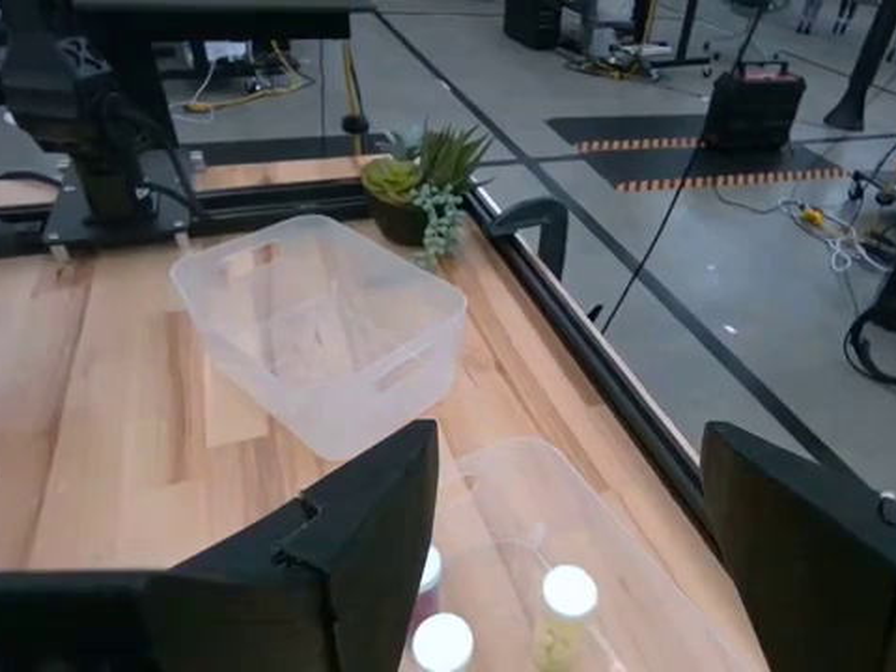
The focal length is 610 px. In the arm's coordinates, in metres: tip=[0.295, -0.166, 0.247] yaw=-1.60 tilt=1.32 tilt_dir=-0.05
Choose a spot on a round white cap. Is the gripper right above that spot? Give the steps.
Round white cap: at (568, 587)
Where the gripper would land: below the image
Gap right in the image ≈ 0.029 m
Gap up in the image ≈ 0.093 m
Image right, in the arm's axes = (cos(yaw), sin(yaw)) = (cos(-1.60), sin(-1.60)) = (-0.029, -1.000)
Image up, in the arm's axes = (-sin(yaw), cos(yaw)) = (1.000, -0.029)
Move = gap right × image right + gap up × image up = 0.029 × (-0.029, -1.000) + 0.093 × (1.000, -0.029) = (0.092, -0.032) m
Goal = tip + move = (0.295, -0.166) + (0.092, -0.032) = (0.387, -0.198) m
Distance to move = √(0.092² + (-0.032)²) = 0.097 m
Lined up (within 0.02 m)? 0.097 ≥ 0.02, so no
